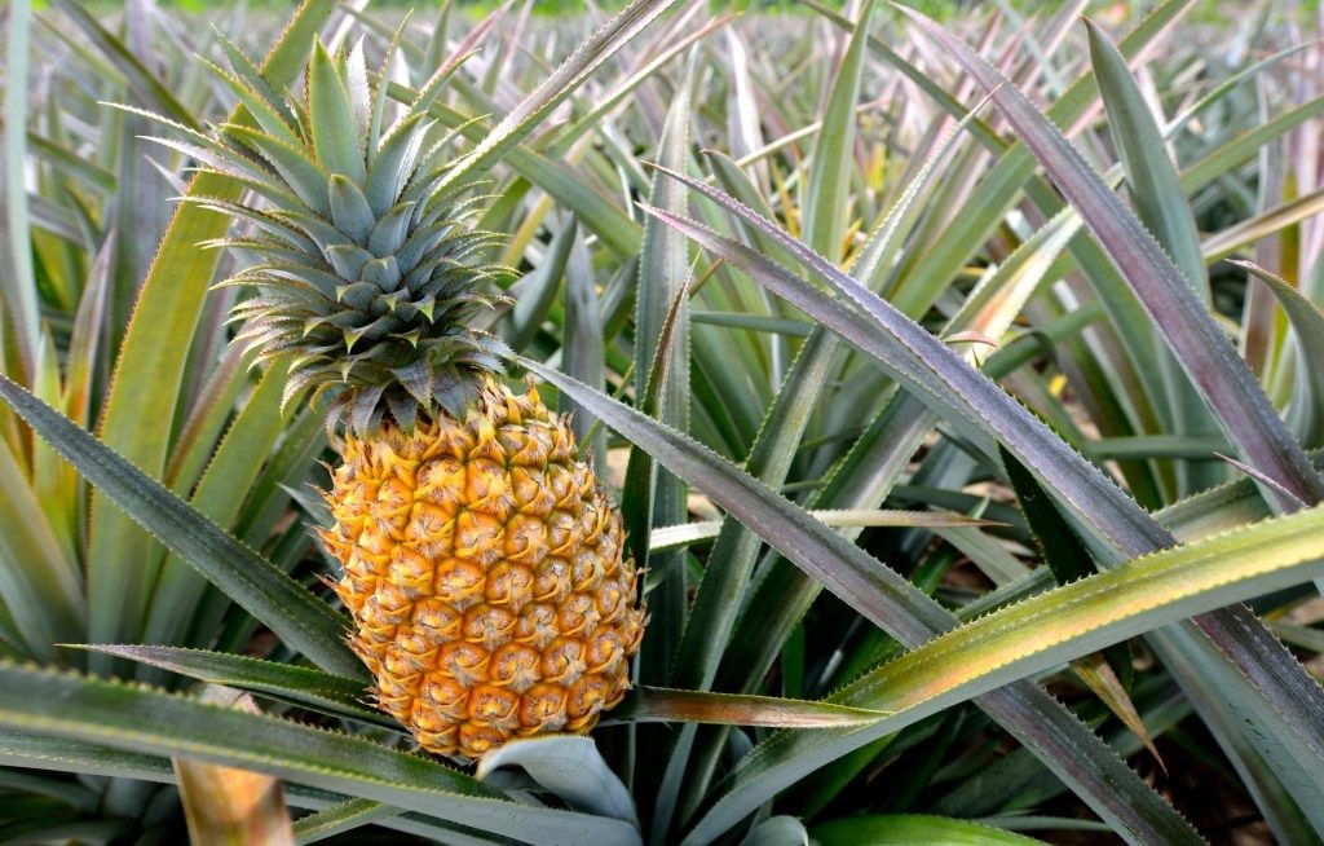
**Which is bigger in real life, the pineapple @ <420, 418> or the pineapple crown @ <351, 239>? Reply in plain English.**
It'd be the pineapple.

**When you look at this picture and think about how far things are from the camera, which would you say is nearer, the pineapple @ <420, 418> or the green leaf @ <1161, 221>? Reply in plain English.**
The pineapple is closest.

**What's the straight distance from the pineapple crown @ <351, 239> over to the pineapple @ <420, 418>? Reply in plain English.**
The distance is about 78 mm.

